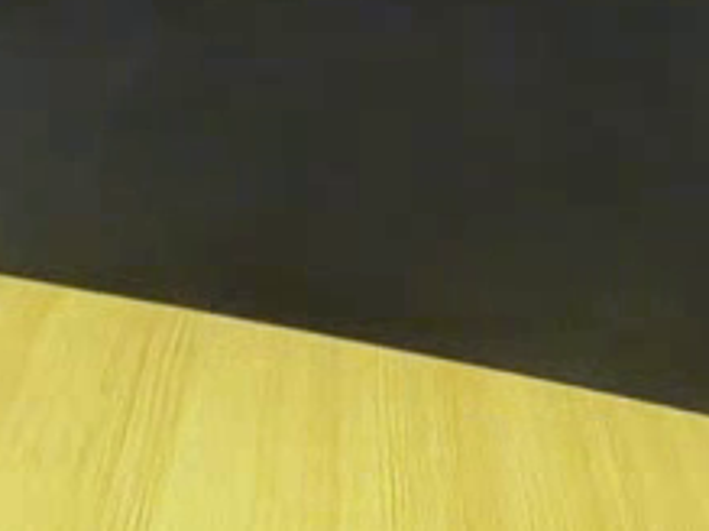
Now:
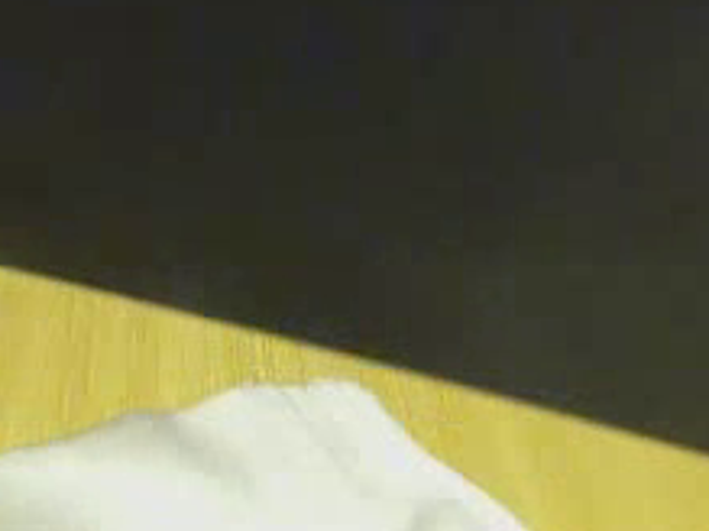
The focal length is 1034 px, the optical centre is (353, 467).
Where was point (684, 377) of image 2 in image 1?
out of view
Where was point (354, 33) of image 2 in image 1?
out of view
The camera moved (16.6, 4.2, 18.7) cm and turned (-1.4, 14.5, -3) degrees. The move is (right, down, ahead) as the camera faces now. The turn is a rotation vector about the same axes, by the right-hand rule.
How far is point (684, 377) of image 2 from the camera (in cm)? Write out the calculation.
Same point in image 1: out of view, so can't triangulate
Estimated depth: about 56.5 cm
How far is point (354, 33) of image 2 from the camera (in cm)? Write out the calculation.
Same point in image 1: out of view, so can't triangulate
Estimated depth: about 37.2 cm
